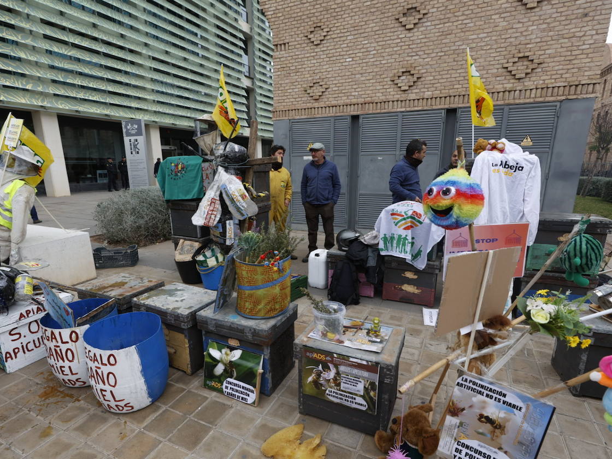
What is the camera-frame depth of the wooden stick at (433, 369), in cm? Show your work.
Edges: (399, 392), (459, 350)
Physical size parallel to the image plane ≈ 38.6 cm
Apparent size = √((459 - 399)² + (392 - 350)²) = 73 px
Focal length ≈ 330 px
Depth = focal length · physical size / apparent size = 330 · 38.6 / 73 = 174.5 cm
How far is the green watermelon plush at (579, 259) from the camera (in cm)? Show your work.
Edges: (596, 239), (567, 280)
Physical size parallel to the image plane ≈ 33.8 cm
Apparent size = √((596 - 567)² + (280 - 239)²) = 50 px
Depth = focal length · physical size / apparent size = 330 · 33.8 / 50 = 223.1 cm
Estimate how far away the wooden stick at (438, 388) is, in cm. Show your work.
Edges: (447, 363), (430, 420)
Physical size parallel to the image plane ≈ 37.2 cm
Apparent size = √((447 - 430)² + (420 - 363)²) = 59 px
Depth = focal length · physical size / apparent size = 330 · 37.2 / 59 = 208.1 cm
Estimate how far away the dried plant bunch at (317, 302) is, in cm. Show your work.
Edges: (299, 288), (331, 314)
Physical size parallel to the image plane ≈ 30.5 cm
Apparent size = √((331 - 299)² + (314 - 288)²) = 41 px
Depth = focal length · physical size / apparent size = 330 · 30.5 / 41 = 245.5 cm
